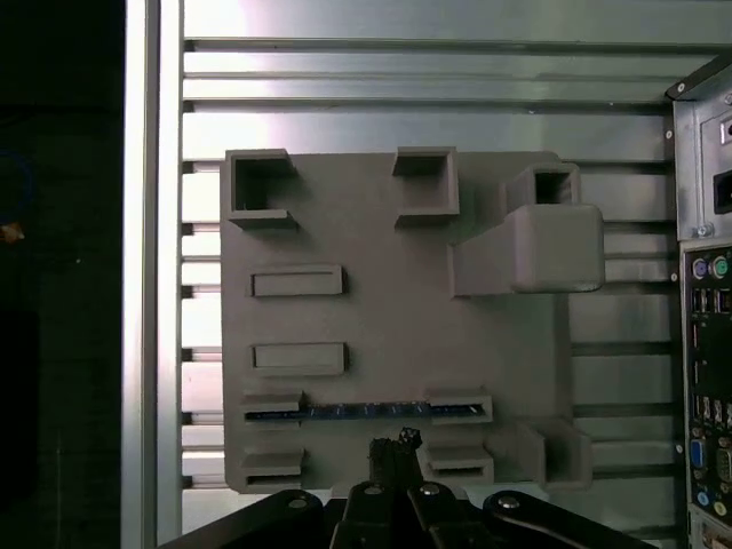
The depth of the grey fixture block located at (288, 279) is 10.7 inches.
Measured along its longest side, the grey fixture block located at (288, 279) is about 2.2 inches.
For the grey fixture block located at (288, 279), the width is 0.7 inches.
